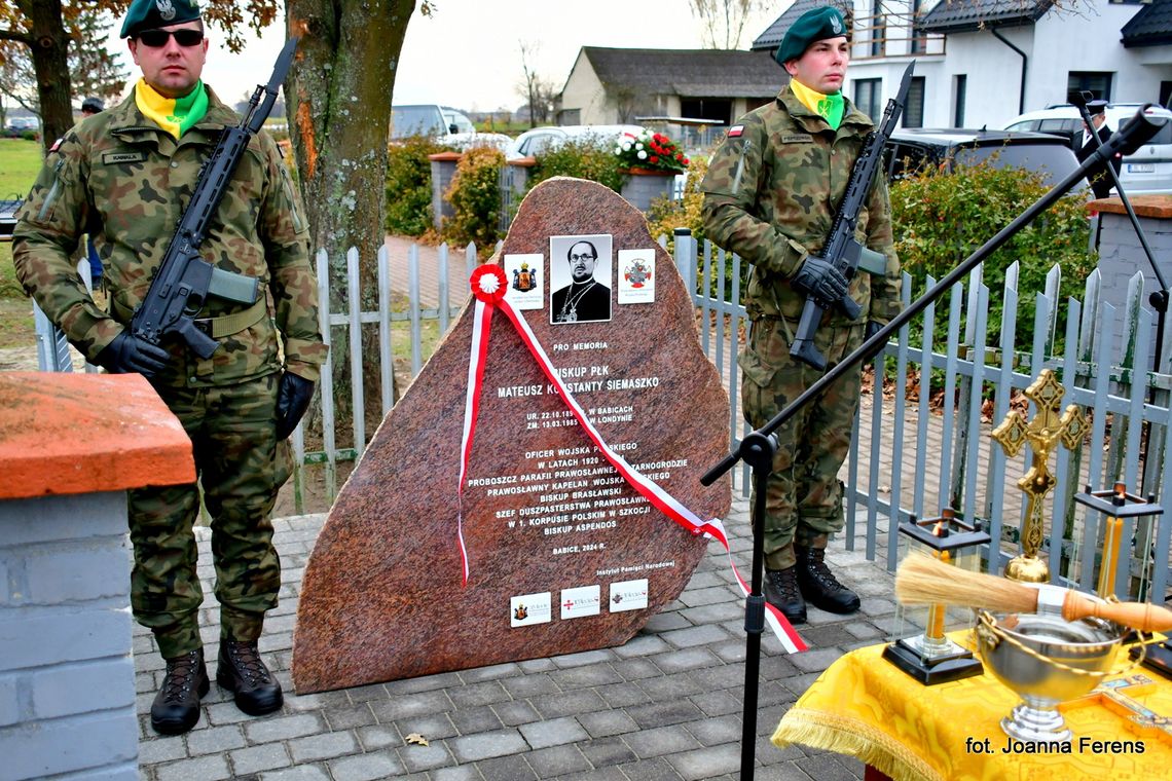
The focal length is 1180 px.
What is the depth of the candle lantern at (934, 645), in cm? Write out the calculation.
Edge pixels: (944, 509), (934, 685)
Actual size ≈ 37.9 cm
Size in the image = sqrt((944 - 934)^2 + (685 - 509)^2) = 176 px
Distance = focal length * actual size / size in the image = 1180 * 37.9 / 176 = 254.1 cm
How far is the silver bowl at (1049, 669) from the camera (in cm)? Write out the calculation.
Edge pixels: (976, 644), (1122, 644)
Actual size ≈ 26.7 cm
Size in the image = 1122 - 976 = 146 px
Distance = focal length * actual size / size in the image = 1180 * 26.7 / 146 = 215.8 cm
